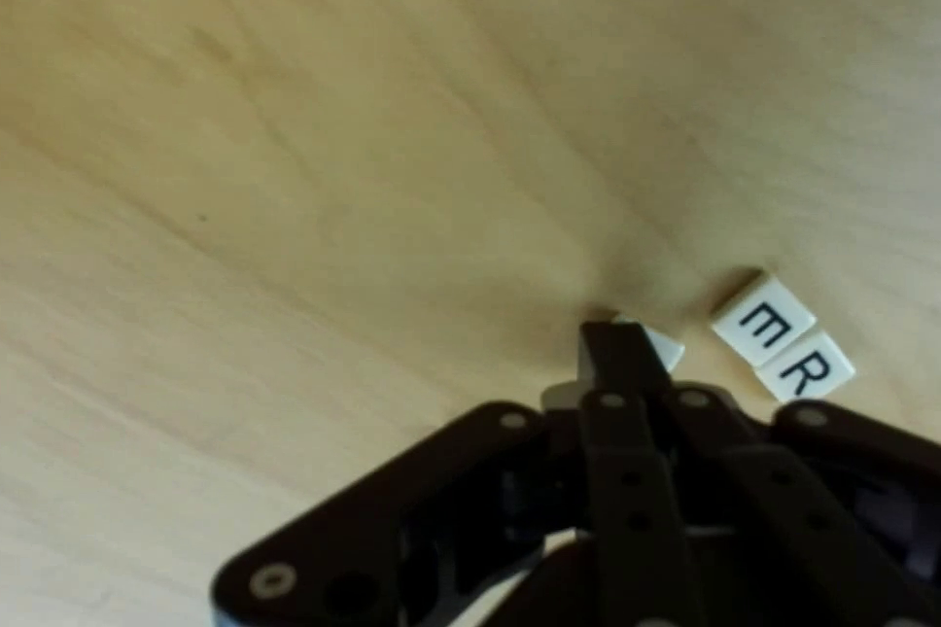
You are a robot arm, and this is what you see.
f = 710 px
The small white tile located at x=761, y=320 has a width of 19 mm.
